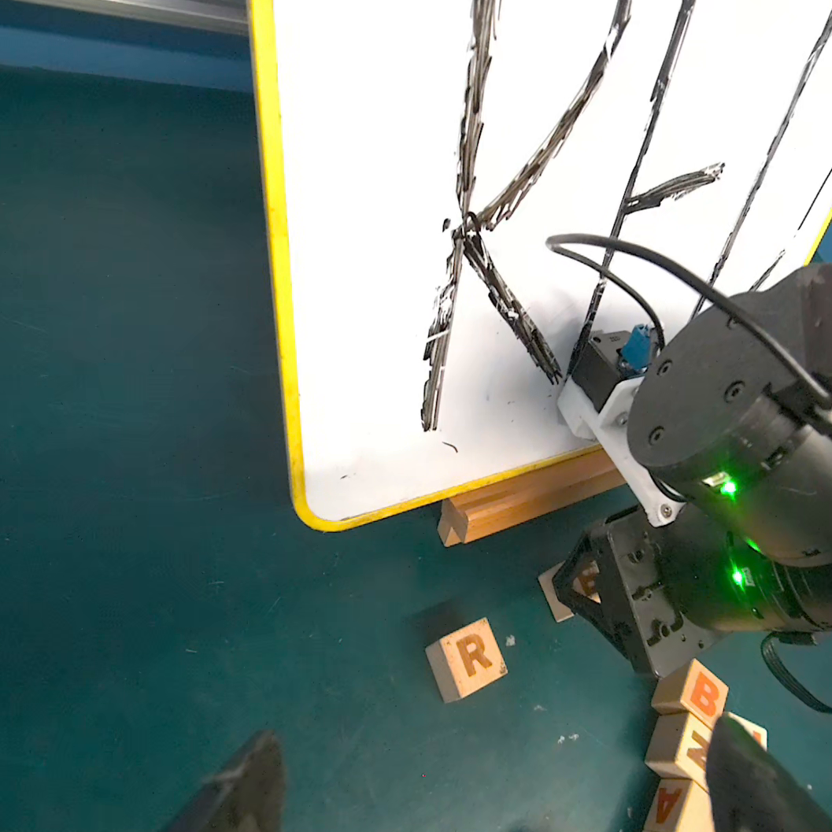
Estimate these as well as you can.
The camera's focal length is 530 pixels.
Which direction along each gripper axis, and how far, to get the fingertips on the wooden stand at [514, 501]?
right: 12 millimetres, then down: 79 millimetres, then forward: 177 millimetres

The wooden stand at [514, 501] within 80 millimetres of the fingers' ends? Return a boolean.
false

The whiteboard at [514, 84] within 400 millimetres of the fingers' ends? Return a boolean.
true

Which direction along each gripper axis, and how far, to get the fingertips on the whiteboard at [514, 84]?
right: 8 millimetres, then up: 103 millimetres, then forward: 150 millimetres

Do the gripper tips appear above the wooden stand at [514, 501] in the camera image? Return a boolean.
false

